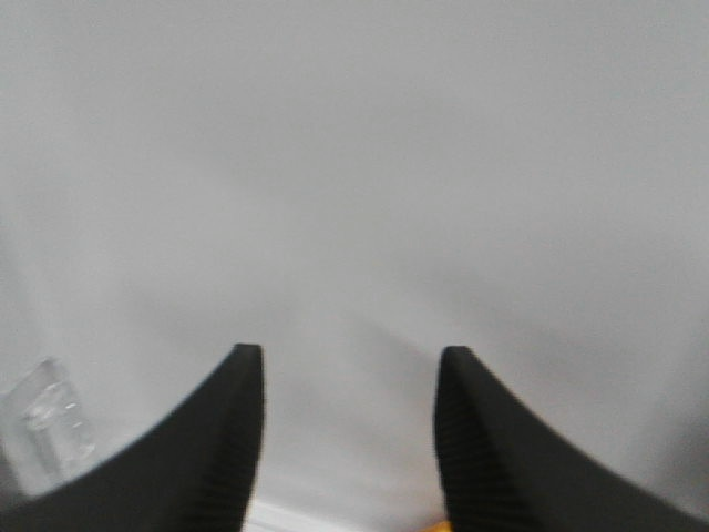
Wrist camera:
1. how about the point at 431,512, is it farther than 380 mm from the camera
No.
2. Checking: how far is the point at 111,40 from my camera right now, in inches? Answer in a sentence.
The z-distance from the camera to the point at 111,40 is 6.3 in.
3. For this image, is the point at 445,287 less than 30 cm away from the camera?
Yes.
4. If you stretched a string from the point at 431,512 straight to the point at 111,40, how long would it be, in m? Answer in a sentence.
The point at 431,512 and the point at 111,40 sit about 0.208 m from each other.
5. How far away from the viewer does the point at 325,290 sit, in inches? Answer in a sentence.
The point at 325,290 sits 7.4 in from the camera.
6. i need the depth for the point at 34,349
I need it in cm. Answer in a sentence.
Measured from the camera, the point at 34,349 is 22.2 cm away.
